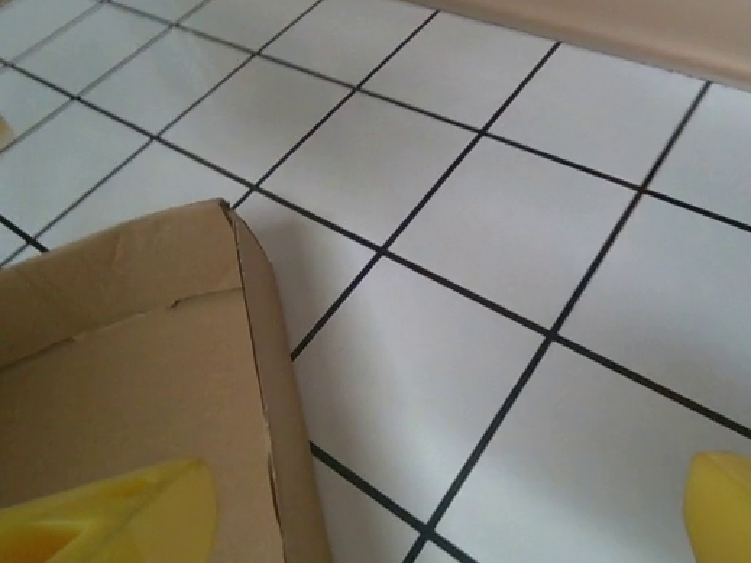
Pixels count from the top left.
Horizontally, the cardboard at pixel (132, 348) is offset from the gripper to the left.
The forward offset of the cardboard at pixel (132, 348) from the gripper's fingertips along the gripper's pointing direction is 6.9 in.
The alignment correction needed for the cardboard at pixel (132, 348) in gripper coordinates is 6.2 in to the left and 3.6 in down.
